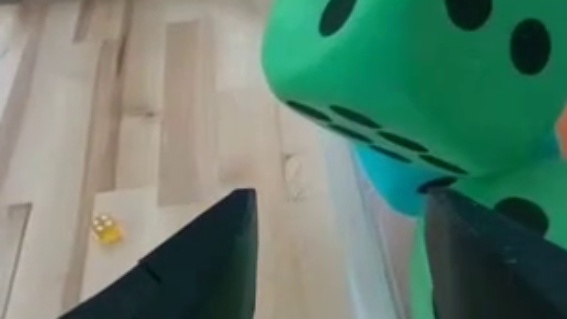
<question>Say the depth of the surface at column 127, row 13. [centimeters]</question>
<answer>About 57.3 centimeters.</answer>
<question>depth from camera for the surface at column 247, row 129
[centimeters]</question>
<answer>About 45.6 centimeters.</answer>
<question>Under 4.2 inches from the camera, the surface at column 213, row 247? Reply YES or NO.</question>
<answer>YES.</answer>
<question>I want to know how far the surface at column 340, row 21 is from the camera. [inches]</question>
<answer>About 6.3 inches.</answer>
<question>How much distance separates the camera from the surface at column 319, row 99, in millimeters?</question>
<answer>About 173 millimeters.</answer>
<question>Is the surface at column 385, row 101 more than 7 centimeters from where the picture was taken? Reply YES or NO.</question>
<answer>YES.</answer>
